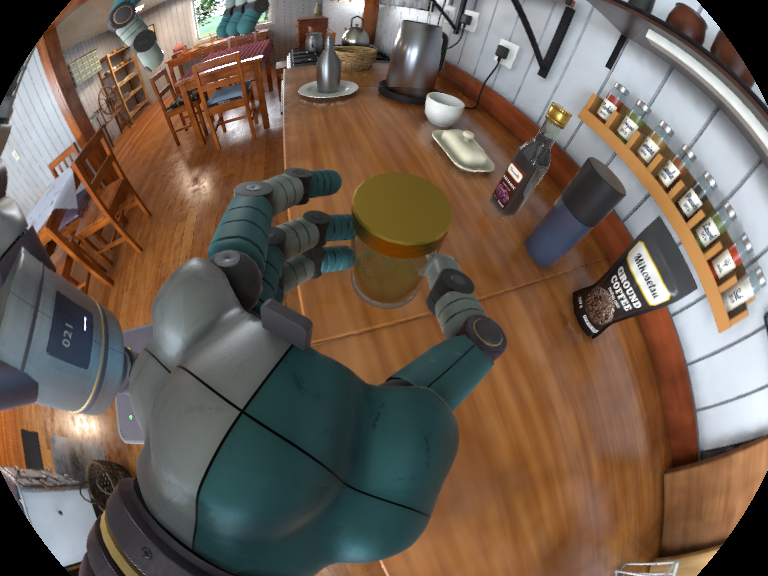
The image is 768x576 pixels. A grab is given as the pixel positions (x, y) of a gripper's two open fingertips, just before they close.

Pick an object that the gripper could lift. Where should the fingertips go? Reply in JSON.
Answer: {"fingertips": [[345, 217], [448, 242]]}

